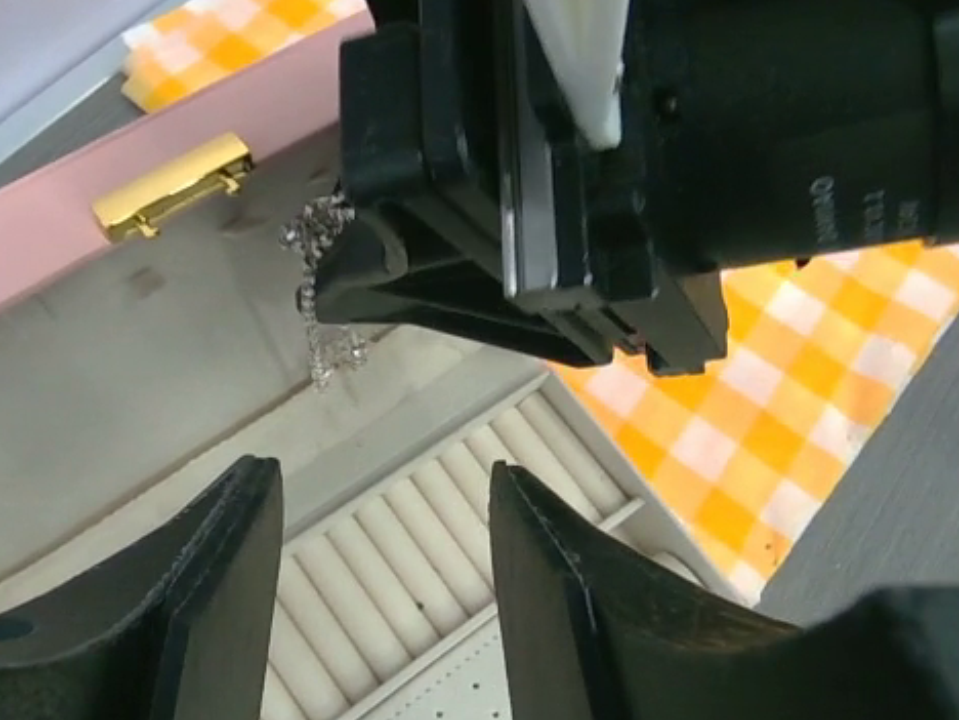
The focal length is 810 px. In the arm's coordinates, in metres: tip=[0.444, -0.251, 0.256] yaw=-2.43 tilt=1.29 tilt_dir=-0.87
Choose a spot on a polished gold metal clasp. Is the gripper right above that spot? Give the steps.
Polished gold metal clasp: at (216, 169)
Spot straight below the gripper: (373, 607)
Error right in the image: about -0.033 m
Error up in the image: about 0.057 m
Image right, in the arm's axes = (cos(yaw), sin(yaw)) = (cos(-2.43), sin(-2.43)) = (-0.757, -0.653)
Image up, in the arm's axes = (-sin(yaw), cos(yaw)) = (0.653, -0.757)
Move = error right * image right + error up * image up = -0.033 * (-0.757, -0.653) + 0.057 * (0.653, -0.757) = (0.062, -0.022) m
Goal = tip + move = (0.444, -0.251) + (0.062, -0.022) = (0.506, -0.273) m
Distance to move = sqrt(0.062^2 + (-0.022)^2) = 0.066 m
Lined up (within 0.02 m)? 0.066 >= 0.02, so no
